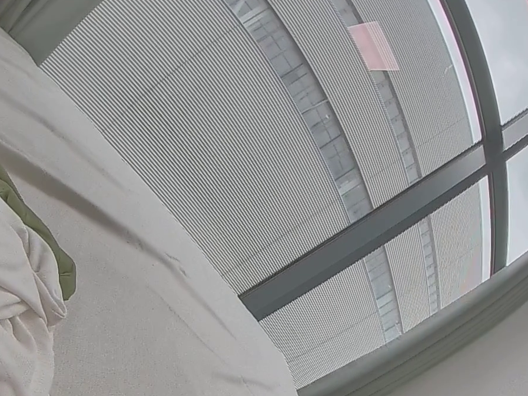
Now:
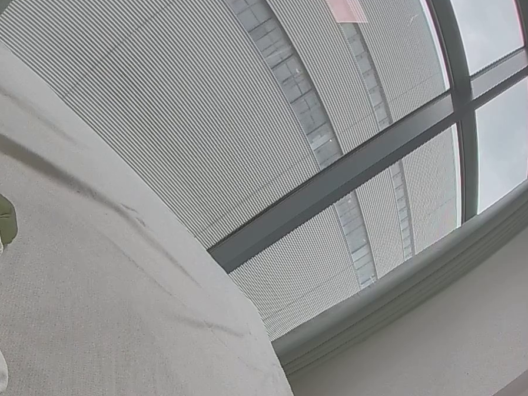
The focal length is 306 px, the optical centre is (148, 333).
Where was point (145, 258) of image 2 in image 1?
[186, 311]
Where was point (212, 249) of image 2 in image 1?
[243, 298]
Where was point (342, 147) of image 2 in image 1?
[371, 194]
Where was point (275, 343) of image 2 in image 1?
[300, 393]
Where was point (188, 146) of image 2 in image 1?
[224, 193]
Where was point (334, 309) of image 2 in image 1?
[360, 360]
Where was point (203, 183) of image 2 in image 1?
[238, 231]
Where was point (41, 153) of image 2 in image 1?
[93, 202]
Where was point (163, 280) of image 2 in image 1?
[203, 334]
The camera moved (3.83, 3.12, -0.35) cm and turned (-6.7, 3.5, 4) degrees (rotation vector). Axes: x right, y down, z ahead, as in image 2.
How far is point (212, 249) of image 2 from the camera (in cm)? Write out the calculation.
Same point in image 1: (243, 298)
Lens distortion: small
Without the rotation = (243, 298) rotated by (6.7, -3.5, -4) degrees = (221, 256)
Disparity in x = 221 − 212 = 9 px, too small to triangulate
Estimated depth ≈ 147.0 cm
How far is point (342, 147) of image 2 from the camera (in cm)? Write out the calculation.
Same point in image 1: (371, 194)
Lens distortion: too large to triangulate
Estimated depth ≈ 112.3 cm
